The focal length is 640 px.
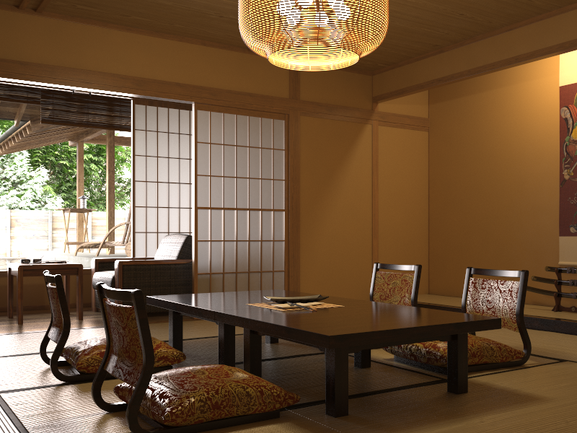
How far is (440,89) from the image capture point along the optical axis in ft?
23.4

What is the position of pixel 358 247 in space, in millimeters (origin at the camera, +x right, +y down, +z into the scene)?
(739, 330, 6697)

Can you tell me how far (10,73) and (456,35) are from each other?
12.1 feet

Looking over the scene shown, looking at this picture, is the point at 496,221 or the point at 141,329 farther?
the point at 496,221

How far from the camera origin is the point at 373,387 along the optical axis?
3.10m

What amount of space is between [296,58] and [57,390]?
2.24m

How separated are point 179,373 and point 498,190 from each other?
15.2 ft

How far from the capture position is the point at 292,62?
3756mm

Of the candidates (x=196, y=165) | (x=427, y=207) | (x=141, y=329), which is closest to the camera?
(x=141, y=329)

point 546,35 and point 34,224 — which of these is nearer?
point 546,35

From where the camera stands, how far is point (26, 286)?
6.51 meters

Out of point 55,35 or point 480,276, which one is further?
point 480,276

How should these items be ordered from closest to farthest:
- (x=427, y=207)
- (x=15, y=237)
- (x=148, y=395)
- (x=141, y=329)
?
1. (x=141, y=329)
2. (x=148, y=395)
3. (x=427, y=207)
4. (x=15, y=237)

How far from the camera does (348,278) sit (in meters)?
6.61

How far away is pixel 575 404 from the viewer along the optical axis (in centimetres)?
276

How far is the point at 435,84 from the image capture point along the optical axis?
19.9 ft

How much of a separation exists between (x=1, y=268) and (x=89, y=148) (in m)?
12.3

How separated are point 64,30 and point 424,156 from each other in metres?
3.99

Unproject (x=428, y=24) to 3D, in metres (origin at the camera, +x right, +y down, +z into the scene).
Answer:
(1.16, -1.59, 5.34)

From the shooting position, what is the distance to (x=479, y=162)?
6648 mm

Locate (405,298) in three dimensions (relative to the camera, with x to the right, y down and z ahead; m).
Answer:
(0.82, 0.58, 4.47)

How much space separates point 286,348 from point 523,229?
123 inches

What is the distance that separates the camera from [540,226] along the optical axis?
600cm
